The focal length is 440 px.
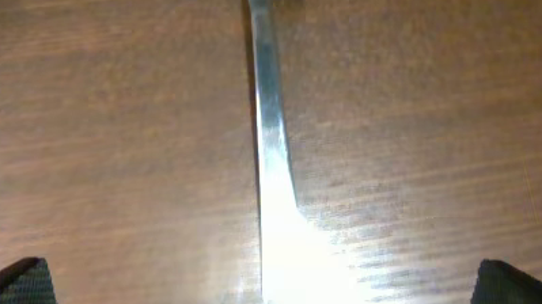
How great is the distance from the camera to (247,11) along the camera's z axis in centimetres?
14.6

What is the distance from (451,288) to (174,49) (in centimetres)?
15.1

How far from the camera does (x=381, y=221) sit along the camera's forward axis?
7.06 inches

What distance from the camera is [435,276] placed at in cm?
19.1

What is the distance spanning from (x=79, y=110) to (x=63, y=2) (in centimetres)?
3.7

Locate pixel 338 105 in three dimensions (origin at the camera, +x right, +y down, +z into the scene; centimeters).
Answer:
(2.5, -1.7, 16.1)

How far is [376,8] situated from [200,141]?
78mm

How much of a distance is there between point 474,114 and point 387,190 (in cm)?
4.4

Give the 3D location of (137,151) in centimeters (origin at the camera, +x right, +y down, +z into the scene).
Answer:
(-4.8, 0.0, 15.8)

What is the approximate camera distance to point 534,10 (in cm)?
15.8

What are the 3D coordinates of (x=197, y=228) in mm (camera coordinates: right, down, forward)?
(-28, 29, 171)

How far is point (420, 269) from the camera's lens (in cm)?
18.9

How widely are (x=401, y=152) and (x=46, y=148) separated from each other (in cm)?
13.0

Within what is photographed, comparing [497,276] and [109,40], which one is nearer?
[497,276]

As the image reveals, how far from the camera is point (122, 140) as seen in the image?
156mm

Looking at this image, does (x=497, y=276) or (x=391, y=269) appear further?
(x=391, y=269)

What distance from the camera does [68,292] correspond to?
17.4 centimetres

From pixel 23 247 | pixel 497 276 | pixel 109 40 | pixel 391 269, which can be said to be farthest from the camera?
pixel 391 269

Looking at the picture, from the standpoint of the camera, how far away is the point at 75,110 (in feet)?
0.494

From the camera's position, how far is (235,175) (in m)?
0.165

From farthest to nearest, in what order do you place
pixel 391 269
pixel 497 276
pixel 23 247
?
pixel 391 269 → pixel 23 247 → pixel 497 276

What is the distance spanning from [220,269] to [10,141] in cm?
9.1

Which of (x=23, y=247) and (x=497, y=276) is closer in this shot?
(x=497, y=276)
